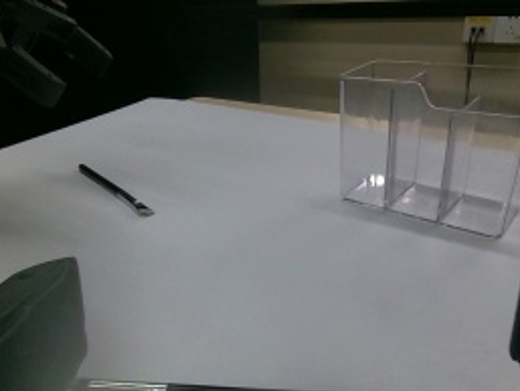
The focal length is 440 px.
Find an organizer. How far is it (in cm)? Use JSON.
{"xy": [440, 146], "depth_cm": 29.4}
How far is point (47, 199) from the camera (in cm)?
42.5
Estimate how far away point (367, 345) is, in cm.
23.0
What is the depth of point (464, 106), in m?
0.332
